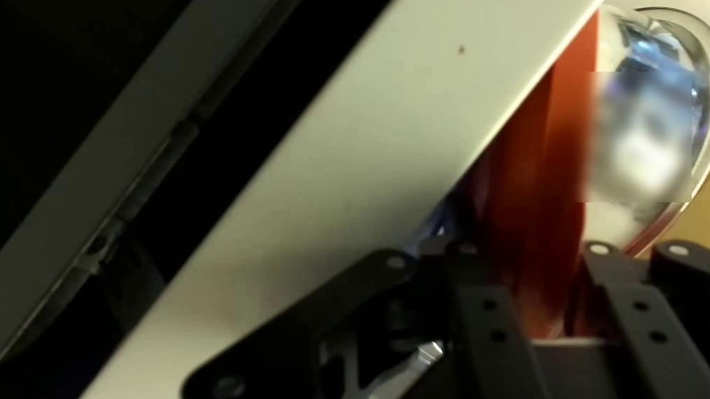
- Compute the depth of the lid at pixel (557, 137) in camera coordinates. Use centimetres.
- ~12.4cm.
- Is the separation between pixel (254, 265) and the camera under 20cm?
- Yes.
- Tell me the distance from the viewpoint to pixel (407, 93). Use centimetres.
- ~12.5cm.
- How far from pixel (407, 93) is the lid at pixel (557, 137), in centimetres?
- ~3.9cm.
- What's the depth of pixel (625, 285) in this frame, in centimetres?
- ~10.3cm.
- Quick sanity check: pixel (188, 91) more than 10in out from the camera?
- No.
